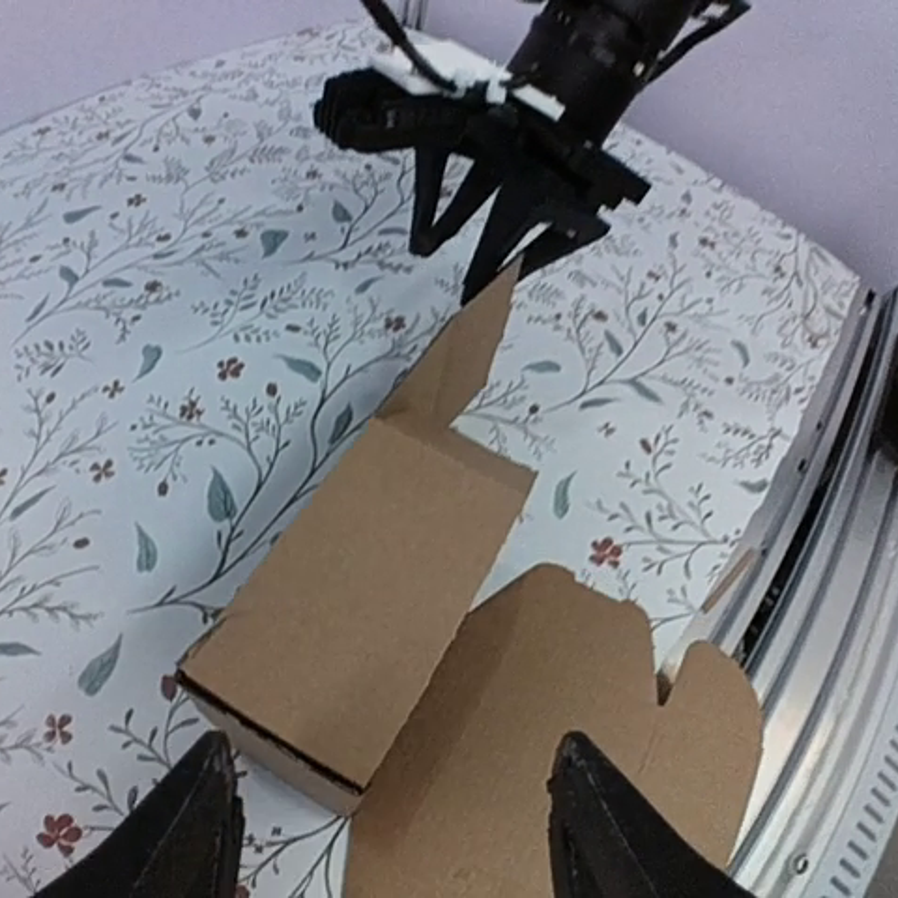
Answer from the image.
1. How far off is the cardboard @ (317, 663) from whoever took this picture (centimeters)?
Approx. 16.8 cm
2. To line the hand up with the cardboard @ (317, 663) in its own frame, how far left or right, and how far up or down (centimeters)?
2.2 cm to the left and 4.0 cm down
